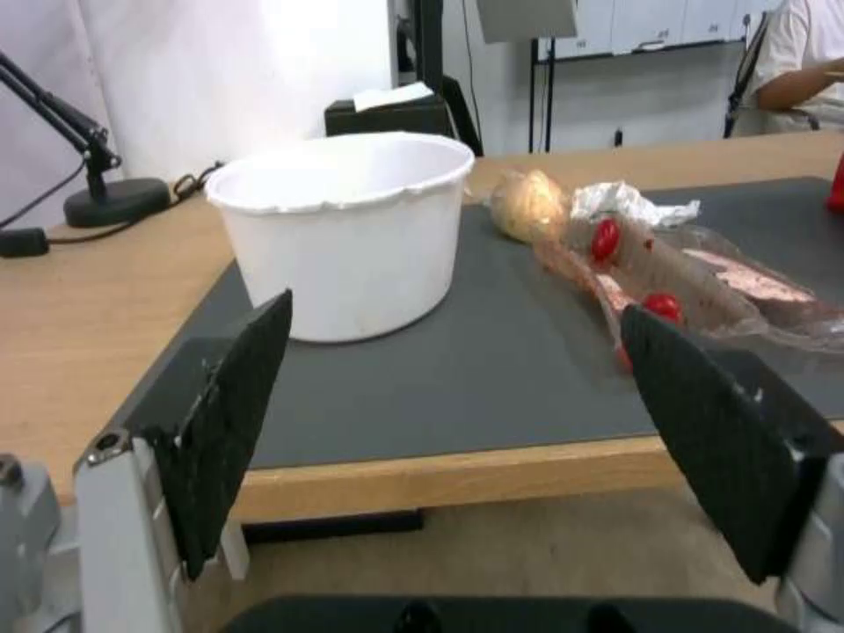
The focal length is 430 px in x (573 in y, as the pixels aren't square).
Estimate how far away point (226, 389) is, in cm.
9.0
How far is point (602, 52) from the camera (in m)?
2.677
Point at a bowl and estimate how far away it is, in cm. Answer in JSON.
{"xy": [352, 229], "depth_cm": 30.2}
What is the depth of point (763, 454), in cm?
7.7
